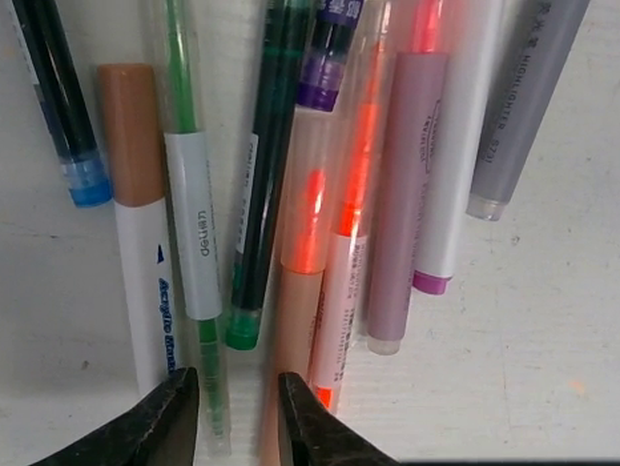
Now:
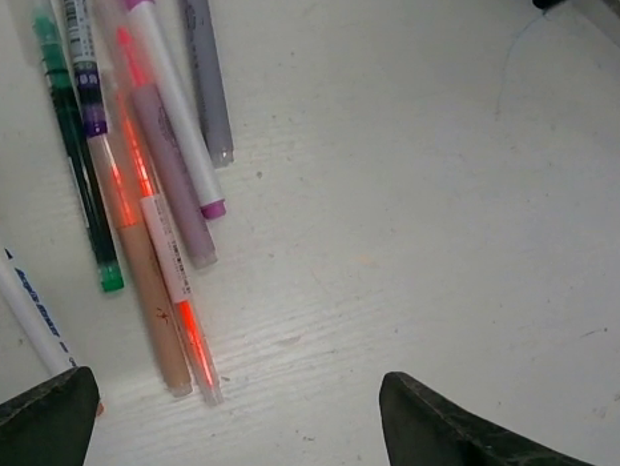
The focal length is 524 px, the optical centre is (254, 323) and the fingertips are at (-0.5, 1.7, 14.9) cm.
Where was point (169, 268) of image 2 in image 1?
[331, 343]
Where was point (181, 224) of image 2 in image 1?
[376, 285]
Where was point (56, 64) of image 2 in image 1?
out of view
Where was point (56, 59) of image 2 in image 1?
out of view
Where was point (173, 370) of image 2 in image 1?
[273, 462]
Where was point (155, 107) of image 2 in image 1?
[429, 97]
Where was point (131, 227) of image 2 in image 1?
[303, 275]
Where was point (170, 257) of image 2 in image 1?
[340, 330]
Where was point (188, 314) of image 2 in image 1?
[324, 404]
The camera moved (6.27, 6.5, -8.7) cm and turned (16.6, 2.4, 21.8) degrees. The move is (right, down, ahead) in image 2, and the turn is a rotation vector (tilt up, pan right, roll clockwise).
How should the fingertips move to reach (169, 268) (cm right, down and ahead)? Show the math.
In image 1: (331, 343)
Lens distortion: small
Corrected for the turn = (331, 343) rotated by (-16.6, -2.4, -21.8) degrees = (344, 469)
Disparity in y = 469 - 268 = 201 px
Pixels from centre = 469 - 323 = 146 px
Depth = (focal length × move down - pixels from centre × move ahead) / disparity = (524 × 6.5 - 146 × (-8.7)) / 201 = (3406 - (-1270.2)) / 201 = 4676.2 / 201 = 23.3 cm
Right of the camera = (x - centre x) × depth / focal length = (169 - 254) × 23.3 / 524 = -3.8 cm
Down from the camera = (y - centre y) × depth / focal length = (268 - 323) × 23.3 / 524 = -2.4 cm
Offset = (right, down, depth) - fingertips = (-3.8, -2.4, 23.3) - (-0.5, 1.7, 14.9) = (-3.3, -4.1, 8.4) cm
Between the fingers? no
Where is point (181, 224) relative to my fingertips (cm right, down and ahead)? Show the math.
In image 1: (376, 285)
Lens distortion: small
Corrected for the turn = (376, 285) rotated by (-16.6, -2.4, -21.8) degrees = (360, 396)
Disparity in x = 360 - 181 = 179 px
Pixels from centre = 360 - 254 = 106 px
Depth = (focal length × move right - pixels from centre × move ahead) / disparity = (524 × 6.27 - 106 × (-8.7)) / 179 = (3285.48 - (-922.2)) / 179 = 4207.68 / 179 = 23.5 cm
Right of the camera = (x - centre x) × depth / focal length = (181 - 254) × 23.5 / 524 = -3.3 cm
Down from the camera = (y - centre y) × depth / focal length = (224 - 323) × 23.5 / 524 = -4.4 cm
Offset = (right, down, depth) - fingertips = (-3.3, -4.4, 23.5) - (-0.5, 1.7, 14.9) = (-2.8, -6.1, 8.6) cm
Between the fingers? no
